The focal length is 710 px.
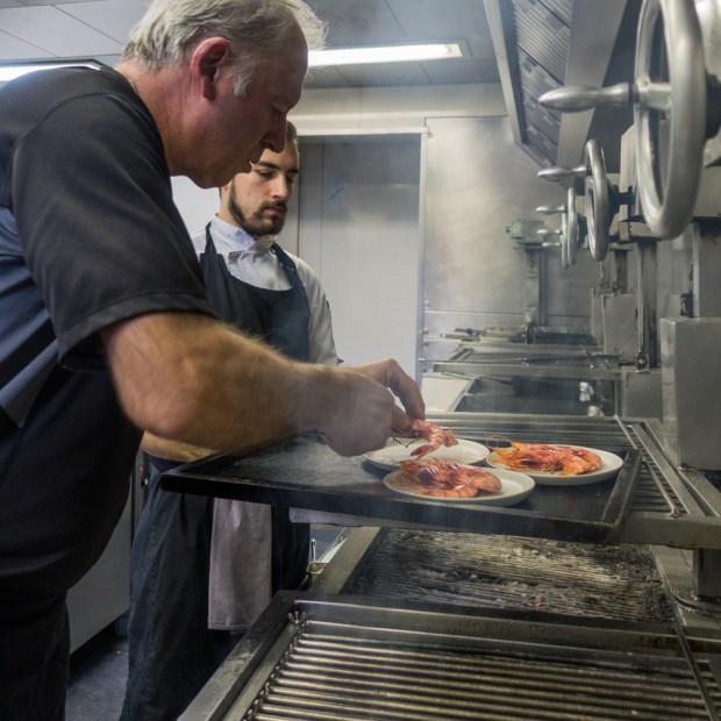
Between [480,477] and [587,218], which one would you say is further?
[587,218]

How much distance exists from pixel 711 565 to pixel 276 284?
5.15ft

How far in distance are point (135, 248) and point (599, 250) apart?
1559 millimetres

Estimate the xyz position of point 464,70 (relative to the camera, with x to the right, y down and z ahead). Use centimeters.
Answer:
(70, -194, 475)

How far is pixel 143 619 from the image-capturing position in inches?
79.4

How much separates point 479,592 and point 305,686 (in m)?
0.49

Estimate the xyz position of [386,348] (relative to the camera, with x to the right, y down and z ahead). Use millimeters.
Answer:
(217, -101, 5902)

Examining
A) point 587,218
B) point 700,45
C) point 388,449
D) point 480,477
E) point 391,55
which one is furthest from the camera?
point 391,55

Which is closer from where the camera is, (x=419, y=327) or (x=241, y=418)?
(x=241, y=418)

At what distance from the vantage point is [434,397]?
3492 millimetres

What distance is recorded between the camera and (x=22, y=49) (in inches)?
183

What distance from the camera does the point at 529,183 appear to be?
499 centimetres

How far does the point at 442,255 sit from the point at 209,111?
419cm

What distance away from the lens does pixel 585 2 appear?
1797 millimetres

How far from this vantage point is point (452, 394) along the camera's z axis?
3.37 meters

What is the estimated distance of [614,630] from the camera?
3.26 ft

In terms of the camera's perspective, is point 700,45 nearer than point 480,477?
Yes

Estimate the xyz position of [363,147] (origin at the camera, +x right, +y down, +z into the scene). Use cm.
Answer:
(2, -176, 584)

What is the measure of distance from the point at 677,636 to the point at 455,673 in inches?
12.5

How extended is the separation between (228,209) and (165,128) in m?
1.23

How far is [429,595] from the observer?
1.24 metres

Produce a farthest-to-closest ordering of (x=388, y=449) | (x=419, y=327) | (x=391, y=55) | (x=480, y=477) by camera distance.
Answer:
(x=419, y=327)
(x=391, y=55)
(x=388, y=449)
(x=480, y=477)

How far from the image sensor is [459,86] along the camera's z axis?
16.7 ft
